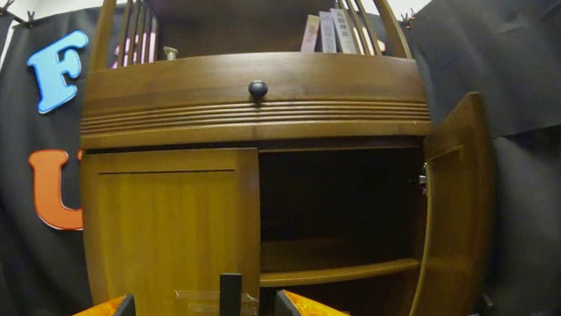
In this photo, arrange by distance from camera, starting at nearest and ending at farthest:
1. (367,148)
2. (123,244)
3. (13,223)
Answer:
(123,244), (367,148), (13,223)

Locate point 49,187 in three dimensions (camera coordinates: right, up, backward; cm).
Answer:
(-72.2, -9.8, -66.7)

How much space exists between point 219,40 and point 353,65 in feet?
1.811

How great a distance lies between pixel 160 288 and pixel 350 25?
0.769 meters

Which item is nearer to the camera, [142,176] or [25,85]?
[142,176]

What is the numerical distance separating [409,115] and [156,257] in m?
0.438

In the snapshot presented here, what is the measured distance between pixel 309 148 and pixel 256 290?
0.239 m

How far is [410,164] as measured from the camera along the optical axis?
1.452 feet

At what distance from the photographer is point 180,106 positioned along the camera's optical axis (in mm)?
371

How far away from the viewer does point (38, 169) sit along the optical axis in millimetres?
661

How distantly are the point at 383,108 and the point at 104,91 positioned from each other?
42.3 cm

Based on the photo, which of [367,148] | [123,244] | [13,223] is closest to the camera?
[123,244]

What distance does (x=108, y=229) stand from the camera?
33.5 centimetres

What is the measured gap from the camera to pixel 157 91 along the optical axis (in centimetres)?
37.1

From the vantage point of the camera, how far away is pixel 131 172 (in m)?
0.350

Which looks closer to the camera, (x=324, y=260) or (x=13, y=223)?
(x=324, y=260)

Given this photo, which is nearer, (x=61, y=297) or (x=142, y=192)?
(x=142, y=192)

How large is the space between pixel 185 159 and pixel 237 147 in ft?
0.242

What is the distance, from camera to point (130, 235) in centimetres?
33.9

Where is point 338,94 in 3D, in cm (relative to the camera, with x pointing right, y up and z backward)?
(8.8, 10.5, -40.3)

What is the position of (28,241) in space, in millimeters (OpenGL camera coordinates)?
(-804, -310, -604)

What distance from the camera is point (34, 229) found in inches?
24.45

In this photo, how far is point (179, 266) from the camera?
0.345 metres
